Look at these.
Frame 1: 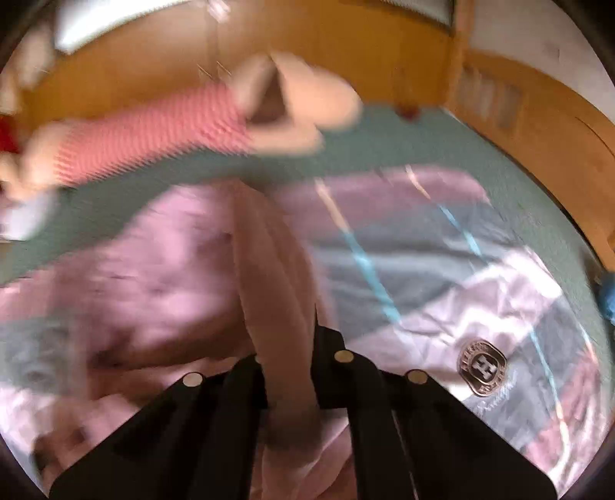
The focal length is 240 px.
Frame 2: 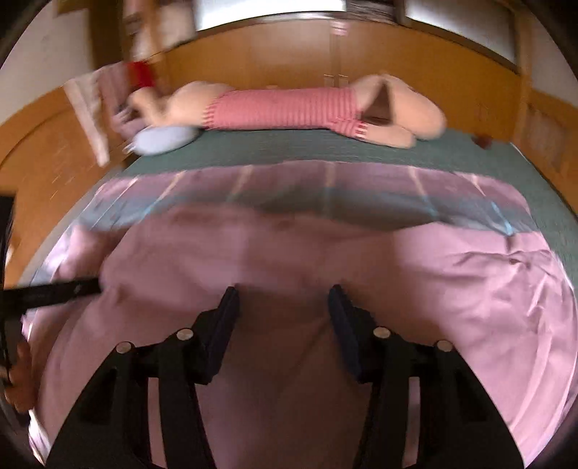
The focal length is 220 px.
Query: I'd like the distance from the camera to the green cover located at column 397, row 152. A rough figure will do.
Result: around 56 centimetres
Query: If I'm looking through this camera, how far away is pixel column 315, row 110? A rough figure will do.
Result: around 65 centimetres
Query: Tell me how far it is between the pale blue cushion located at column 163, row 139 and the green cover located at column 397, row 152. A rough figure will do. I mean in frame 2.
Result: around 83 centimetres
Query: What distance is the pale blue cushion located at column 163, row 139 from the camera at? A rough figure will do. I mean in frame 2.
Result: around 71 centimetres
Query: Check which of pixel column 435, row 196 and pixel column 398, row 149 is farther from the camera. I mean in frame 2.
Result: pixel column 398, row 149
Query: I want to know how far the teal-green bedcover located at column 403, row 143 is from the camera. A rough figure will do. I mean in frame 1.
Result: around 60 centimetres
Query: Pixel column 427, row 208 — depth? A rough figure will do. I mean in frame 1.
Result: around 40 centimetres
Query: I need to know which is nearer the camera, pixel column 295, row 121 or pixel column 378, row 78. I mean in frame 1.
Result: pixel column 295, row 121
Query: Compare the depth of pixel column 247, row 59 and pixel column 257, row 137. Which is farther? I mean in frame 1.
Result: pixel column 247, row 59
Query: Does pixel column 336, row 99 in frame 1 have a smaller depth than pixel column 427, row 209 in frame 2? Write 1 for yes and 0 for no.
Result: 0
